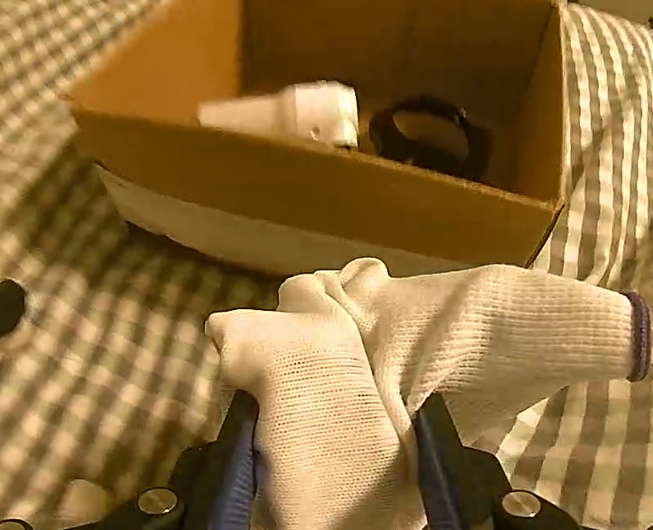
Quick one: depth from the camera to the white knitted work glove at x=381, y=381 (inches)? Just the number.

4.3

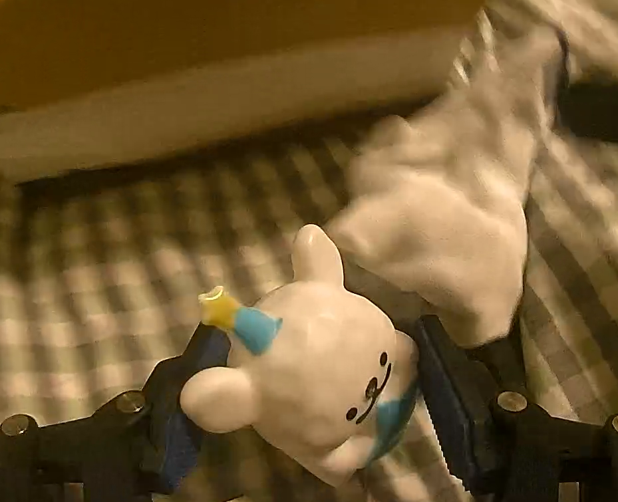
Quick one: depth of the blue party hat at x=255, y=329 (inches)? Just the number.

3.0

